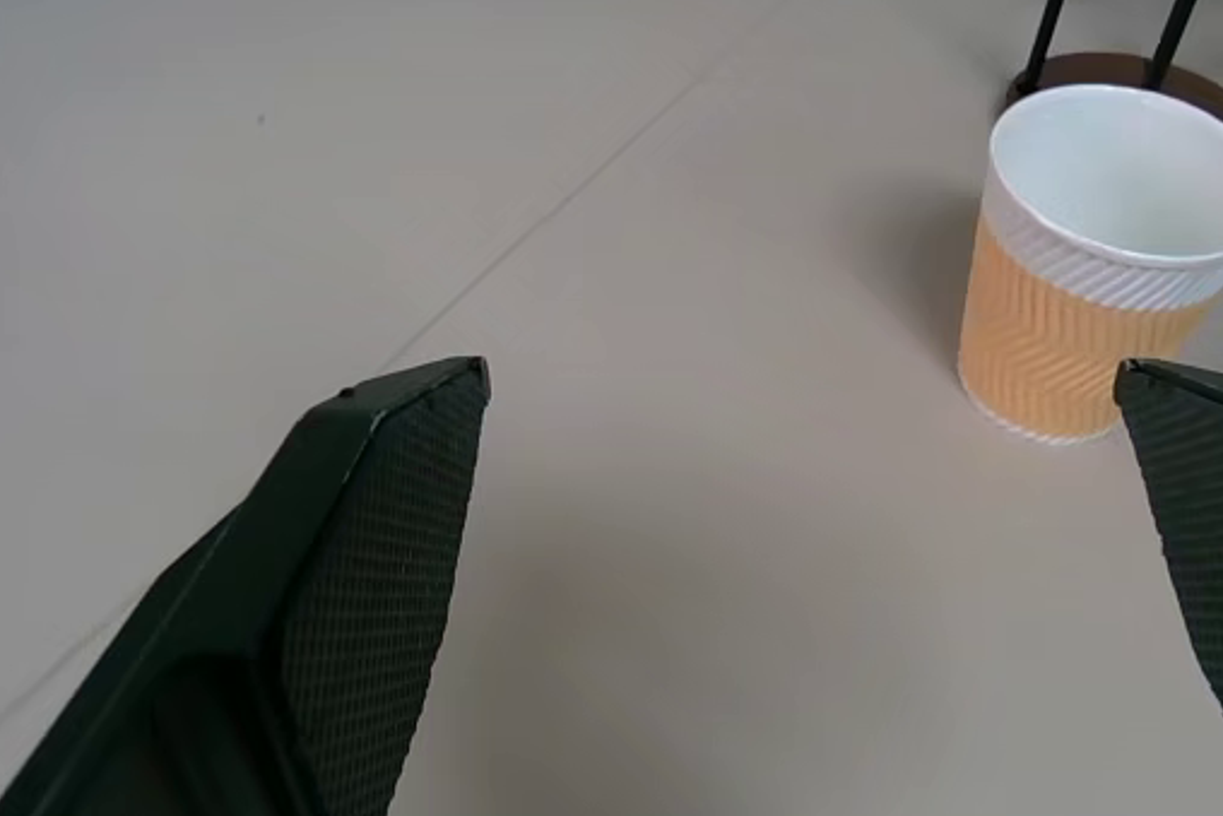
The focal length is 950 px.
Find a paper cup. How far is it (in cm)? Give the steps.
Position in the image: (1127, 203)
Edges: (968, 394), (1187, 104)
Size in pixels = sqrt((1187 - 968)**2 + (394 - 104)**2) = 363 px
True size ~ 10.3 cm
Distance from the camera = focal length * true size / size in pixels = 950 * 10.3 / 363 = 27.0 cm
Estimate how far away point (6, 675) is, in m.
0.241
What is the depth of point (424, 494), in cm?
8.4
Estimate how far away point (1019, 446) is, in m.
0.287
